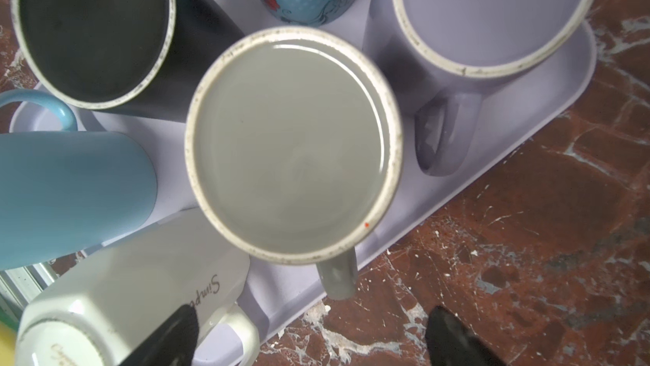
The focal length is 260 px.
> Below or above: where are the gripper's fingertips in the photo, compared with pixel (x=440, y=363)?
above
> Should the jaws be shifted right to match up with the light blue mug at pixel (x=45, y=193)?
no
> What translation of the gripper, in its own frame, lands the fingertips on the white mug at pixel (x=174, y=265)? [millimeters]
left 72 / down 23 / forward 46
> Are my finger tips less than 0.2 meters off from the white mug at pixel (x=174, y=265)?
yes
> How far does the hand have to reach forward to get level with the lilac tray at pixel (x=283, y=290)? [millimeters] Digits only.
86
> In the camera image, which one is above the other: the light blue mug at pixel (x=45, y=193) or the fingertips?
the light blue mug at pixel (x=45, y=193)
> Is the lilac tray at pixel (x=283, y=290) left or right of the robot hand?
left
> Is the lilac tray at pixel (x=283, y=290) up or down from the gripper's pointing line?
down
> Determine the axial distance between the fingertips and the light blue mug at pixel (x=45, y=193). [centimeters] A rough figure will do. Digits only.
6
